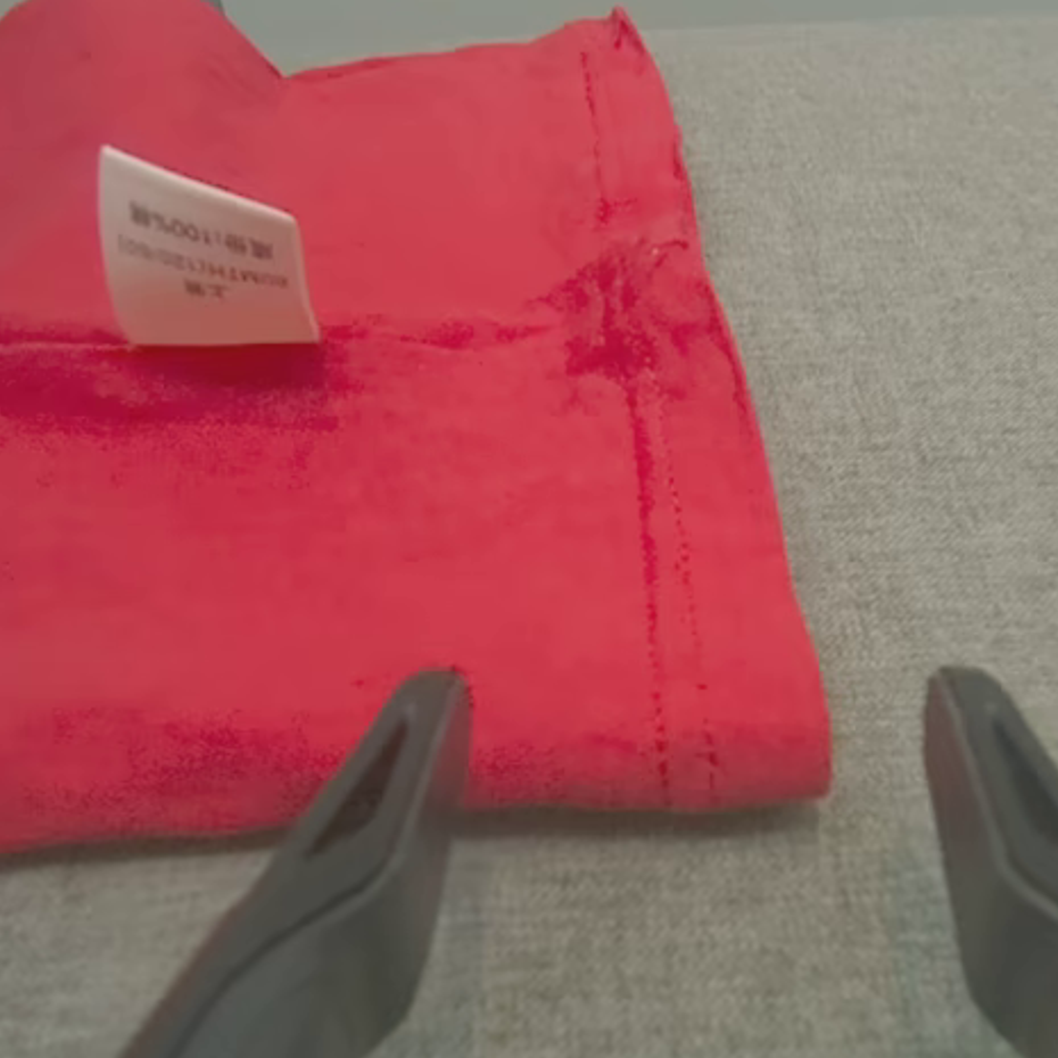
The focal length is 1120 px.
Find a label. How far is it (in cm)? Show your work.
Pixel: (192, 242)
Edges: (103, 246), (301, 246)
Apparent size = 301 − 103 = 198 px
Physical size ≈ 2.4 cm
Distance from the camera = focal length × physical size / apparent size = 1120 × 2.4 / 198 = 13.6 cm
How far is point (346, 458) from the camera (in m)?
0.154
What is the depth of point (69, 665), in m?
0.126
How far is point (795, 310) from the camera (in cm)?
19.0
